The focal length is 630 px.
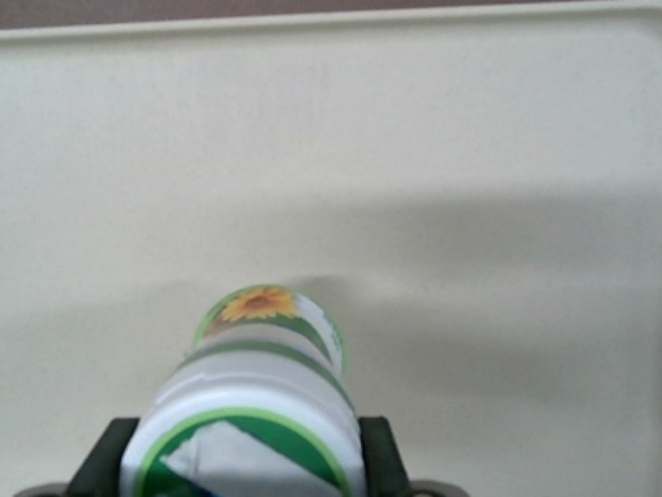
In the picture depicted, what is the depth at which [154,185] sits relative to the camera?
0.813 ft

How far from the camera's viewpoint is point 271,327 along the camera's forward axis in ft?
0.554

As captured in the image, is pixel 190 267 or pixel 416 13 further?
pixel 190 267

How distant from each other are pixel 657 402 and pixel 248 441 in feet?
0.684

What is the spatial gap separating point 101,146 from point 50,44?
4.4 cm

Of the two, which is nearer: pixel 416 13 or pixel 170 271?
pixel 416 13

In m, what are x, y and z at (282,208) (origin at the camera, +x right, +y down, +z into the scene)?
(-0.020, -0.016, 0.250)

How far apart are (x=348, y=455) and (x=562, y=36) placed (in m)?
0.183

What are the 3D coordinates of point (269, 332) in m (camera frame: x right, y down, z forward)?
(-0.016, 0.022, 0.163)

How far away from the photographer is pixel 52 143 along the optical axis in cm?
24.4

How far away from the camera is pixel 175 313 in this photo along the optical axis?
26.0 cm

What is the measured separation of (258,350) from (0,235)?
0.539 ft

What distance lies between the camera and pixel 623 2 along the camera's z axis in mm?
229

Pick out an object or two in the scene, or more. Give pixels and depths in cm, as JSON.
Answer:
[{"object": "green gum", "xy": [246, 460], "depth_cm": 12.8}, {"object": "tray", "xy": [541, 162], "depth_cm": 24.7}]

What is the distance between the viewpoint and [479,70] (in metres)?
0.239

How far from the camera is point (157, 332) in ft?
0.857

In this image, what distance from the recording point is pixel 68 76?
238 mm
